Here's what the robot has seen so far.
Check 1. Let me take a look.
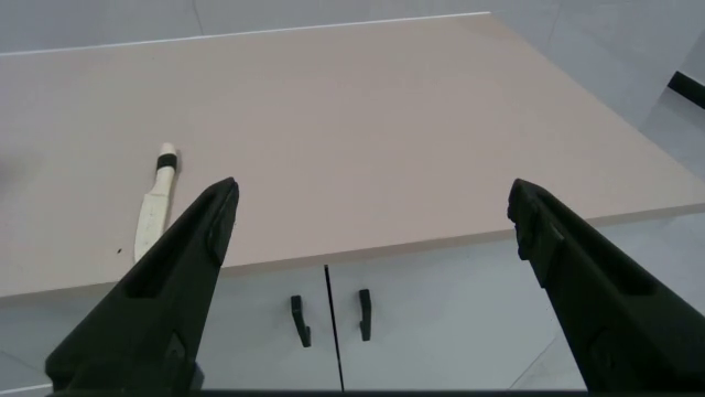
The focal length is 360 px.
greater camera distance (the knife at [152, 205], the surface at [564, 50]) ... The surface at [564, 50]
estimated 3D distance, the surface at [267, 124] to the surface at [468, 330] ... 44cm
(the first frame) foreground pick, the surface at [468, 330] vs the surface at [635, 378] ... The surface at [635, 378]
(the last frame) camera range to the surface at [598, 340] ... 8cm
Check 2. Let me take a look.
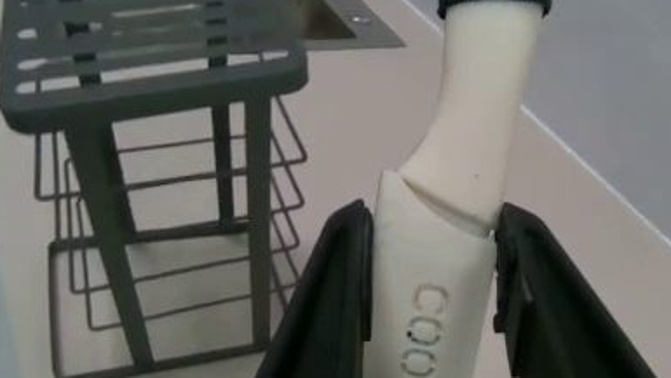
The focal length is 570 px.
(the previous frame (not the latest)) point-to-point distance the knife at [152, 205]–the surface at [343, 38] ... 47cm
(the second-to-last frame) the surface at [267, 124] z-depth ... 50cm
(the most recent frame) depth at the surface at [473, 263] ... 11cm
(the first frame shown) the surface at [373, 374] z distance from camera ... 68cm
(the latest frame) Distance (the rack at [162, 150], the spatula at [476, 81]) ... 45cm
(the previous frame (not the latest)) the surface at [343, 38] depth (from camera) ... 68cm
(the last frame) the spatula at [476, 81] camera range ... 11cm
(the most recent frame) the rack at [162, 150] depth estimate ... 52cm
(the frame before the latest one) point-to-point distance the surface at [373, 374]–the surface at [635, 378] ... 68cm
